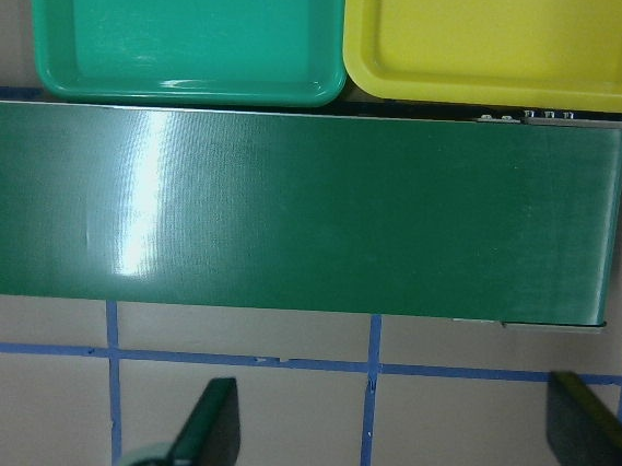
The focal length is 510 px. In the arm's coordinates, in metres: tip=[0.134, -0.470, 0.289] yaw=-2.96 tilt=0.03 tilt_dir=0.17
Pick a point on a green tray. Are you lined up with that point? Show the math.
Green tray: pixel (159, 22)
Where the gripper would land: (376, 246)
Error right in the picture ≈ -0.178 m
Error up in the picture ≈ 0.183 m
Picture right, in the arm's axes = (cos(yaw), sin(yaw)) = (cos(-2.96), sin(-2.96)) = (-0.984, -0.181)
Picture up, in the arm's axes = (-sin(yaw), cos(yaw)) = (0.181, -0.984)
Move = error right * picture right + error up * picture up = -0.178 * (-0.984, -0.181) + 0.183 * (0.181, -0.984) = (0.208, -0.148) m
Goal = tip + move = (0.134, -0.470) + (0.208, -0.148) = (0.342, -0.618) m
Distance to move = sqrt(0.208^2 + (-0.148)^2) = 0.255 m
Lined up (within 0.02 m)? 0.255 >= 0.02, so no
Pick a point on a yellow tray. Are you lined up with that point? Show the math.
Yellow tray: pixel (526, 23)
Where the gripper would land: (376, 246)
Error right in the picture ≈ 0.127 m
Error up in the picture ≈ 0.173 m
Picture right, in the arm's axes = (cos(yaw), sin(yaw)) = (cos(-2.96), sin(-2.96)) = (-0.984, -0.181)
Picture up, in the arm's axes = (-sin(yaw), cos(yaw)) = (0.181, -0.984)
Move = error right * picture right + error up * picture up = 0.127 * (-0.984, -0.181) + 0.173 * (0.181, -0.984) = (-0.094, -0.193) m
Goal = tip + move = (0.134, -0.470) + (-0.094, -0.193) = (0.040, -0.663) m
Distance to move = sqrt((-0.094)^2 + (-0.193)^2) = 0.215 m
Lined up (within 0.02 m)? 0.215 >= 0.02, so no
